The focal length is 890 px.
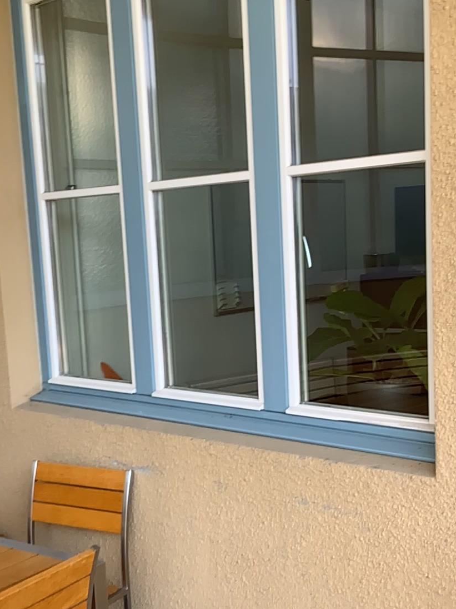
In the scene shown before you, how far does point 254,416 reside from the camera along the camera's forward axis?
2808 millimetres

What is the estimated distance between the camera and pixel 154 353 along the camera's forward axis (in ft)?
10.6

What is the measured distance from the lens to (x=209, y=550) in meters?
2.87

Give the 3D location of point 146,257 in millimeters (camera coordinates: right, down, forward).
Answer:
(-284, -161, 3102)

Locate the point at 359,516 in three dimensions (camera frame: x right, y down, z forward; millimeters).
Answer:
(365, 592, 2458)

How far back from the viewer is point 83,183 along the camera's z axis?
13.1 feet

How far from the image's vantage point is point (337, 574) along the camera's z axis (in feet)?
8.28

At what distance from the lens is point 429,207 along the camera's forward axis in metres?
2.28

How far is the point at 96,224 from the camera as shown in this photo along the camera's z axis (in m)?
4.05

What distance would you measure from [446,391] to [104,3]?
1880 mm

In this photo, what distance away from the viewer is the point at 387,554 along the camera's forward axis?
7.89ft

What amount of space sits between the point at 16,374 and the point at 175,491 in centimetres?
99

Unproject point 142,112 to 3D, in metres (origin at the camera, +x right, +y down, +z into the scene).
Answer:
(-0.30, -0.66, 3.12)

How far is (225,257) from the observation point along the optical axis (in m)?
4.61
